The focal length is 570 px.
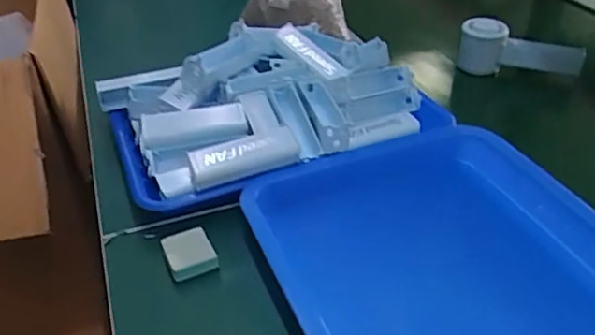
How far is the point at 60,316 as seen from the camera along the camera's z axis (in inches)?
30.85

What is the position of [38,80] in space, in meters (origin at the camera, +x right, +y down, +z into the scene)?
(-0.272, -0.092, 0.595)

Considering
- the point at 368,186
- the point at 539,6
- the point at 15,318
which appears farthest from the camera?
the point at 539,6

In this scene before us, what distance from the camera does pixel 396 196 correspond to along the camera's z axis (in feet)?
1.806

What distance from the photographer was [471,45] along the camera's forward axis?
2.454ft

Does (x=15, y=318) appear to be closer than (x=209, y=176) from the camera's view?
No

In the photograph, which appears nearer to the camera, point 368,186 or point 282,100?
point 368,186

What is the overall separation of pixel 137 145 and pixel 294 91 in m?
0.181

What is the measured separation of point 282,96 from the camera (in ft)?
2.050

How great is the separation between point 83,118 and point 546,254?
1.778 ft

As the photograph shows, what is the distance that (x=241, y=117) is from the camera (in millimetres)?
601

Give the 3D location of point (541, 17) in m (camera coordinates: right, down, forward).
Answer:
(0.472, -0.291, 1.095)

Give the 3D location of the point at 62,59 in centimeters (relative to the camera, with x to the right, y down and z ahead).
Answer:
(-33.7, -15.5, 81.0)

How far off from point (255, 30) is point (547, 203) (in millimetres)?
415

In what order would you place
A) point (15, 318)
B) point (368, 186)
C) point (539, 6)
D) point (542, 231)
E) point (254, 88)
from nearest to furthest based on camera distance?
point (542, 231), point (368, 186), point (254, 88), point (15, 318), point (539, 6)

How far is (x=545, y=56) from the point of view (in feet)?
2.450

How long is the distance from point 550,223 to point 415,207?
12.1 centimetres

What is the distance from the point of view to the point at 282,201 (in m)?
0.536

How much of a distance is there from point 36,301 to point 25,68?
33.4 cm

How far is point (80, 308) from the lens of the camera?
2.583 ft

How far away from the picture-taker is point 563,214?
1.599 ft

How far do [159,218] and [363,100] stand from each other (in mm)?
249

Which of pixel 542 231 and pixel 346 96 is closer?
pixel 542 231
